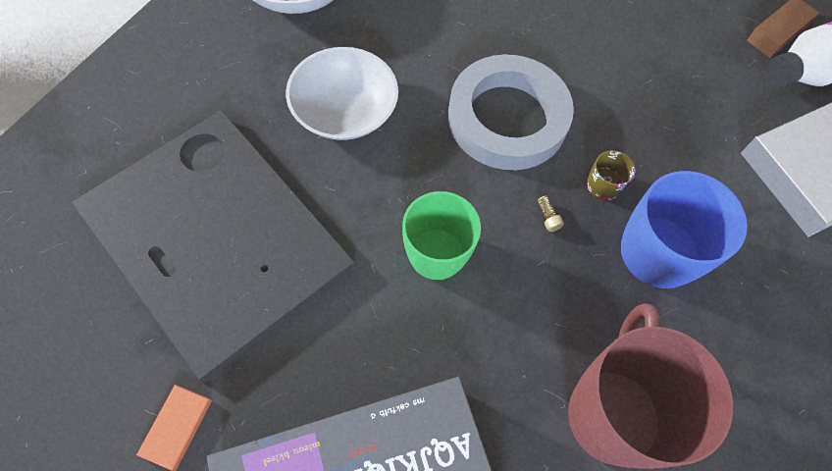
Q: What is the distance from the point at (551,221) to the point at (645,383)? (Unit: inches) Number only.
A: 6.0
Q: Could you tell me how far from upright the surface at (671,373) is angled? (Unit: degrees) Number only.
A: 5
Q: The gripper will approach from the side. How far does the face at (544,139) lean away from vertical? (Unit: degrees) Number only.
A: 90
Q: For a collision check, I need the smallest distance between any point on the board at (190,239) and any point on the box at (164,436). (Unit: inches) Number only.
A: 0.4
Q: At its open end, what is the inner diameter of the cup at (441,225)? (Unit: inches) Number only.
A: 2.3
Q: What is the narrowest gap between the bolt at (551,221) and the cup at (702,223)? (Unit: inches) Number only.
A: 2.0
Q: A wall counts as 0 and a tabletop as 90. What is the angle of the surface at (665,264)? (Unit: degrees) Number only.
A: 2
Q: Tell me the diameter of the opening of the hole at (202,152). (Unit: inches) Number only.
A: 1.6
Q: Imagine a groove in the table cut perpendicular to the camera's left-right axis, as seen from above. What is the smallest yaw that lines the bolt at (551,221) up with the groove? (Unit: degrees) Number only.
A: 23
